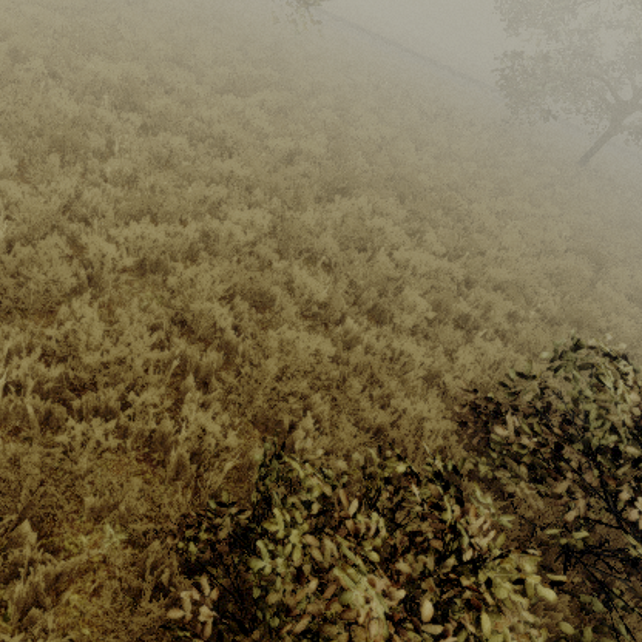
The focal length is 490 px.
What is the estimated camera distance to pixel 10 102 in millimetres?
6838

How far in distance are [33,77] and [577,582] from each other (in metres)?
10.6

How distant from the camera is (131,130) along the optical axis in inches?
320

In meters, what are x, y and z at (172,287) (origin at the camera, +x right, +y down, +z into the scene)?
(-1.69, -0.39, 5.43)

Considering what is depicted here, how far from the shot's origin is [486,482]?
5871 millimetres

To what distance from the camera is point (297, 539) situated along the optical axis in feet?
8.42

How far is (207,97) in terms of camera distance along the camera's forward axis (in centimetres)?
1102

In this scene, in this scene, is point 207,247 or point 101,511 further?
point 207,247

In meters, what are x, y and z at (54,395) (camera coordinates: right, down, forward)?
(-2.39, 0.66, 4.27)

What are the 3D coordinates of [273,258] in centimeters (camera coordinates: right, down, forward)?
(-70, -92, 703)

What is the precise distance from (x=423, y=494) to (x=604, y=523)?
2155 mm

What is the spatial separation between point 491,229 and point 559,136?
2685cm

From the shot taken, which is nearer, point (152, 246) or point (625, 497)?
point (625, 497)

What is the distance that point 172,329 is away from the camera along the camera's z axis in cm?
531

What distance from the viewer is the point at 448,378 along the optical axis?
6225mm

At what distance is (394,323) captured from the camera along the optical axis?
301 inches

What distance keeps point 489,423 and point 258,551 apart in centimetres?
283

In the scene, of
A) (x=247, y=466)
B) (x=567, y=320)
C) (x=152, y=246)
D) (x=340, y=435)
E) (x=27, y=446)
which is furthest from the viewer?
(x=567, y=320)

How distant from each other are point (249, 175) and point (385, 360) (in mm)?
4165

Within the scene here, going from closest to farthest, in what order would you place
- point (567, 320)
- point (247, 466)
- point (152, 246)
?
point (247, 466), point (152, 246), point (567, 320)

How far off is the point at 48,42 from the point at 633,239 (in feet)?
56.7

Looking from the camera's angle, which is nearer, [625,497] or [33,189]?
[625,497]
